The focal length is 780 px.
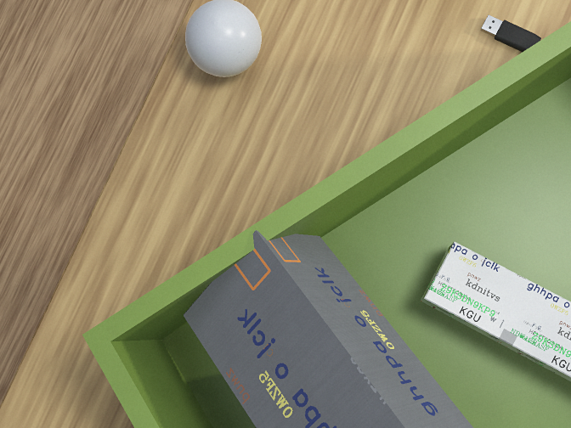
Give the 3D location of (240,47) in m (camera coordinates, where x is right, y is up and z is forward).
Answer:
(-0.032, 0.119, 0.555)

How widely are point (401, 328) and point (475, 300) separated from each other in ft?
0.211

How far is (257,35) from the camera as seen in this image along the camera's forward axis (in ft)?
1.850

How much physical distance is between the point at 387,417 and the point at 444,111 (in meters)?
0.180

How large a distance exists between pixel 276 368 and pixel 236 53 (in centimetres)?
23.5

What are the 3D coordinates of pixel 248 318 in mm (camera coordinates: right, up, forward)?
(-22, -62, 457)

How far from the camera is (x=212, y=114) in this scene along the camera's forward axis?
23.56 inches

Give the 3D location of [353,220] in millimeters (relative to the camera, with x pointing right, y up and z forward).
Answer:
(50, -5, 572)

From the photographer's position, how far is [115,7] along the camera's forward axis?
1.373m

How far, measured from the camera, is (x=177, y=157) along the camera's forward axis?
1.956ft

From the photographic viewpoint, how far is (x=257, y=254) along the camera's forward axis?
0.456m

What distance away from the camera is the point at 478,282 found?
0.517m

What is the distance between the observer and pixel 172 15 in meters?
1.359

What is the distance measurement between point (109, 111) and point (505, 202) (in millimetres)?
926

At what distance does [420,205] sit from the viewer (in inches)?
22.38

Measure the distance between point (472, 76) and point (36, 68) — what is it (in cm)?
99.3

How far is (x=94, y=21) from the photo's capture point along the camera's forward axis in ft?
4.503
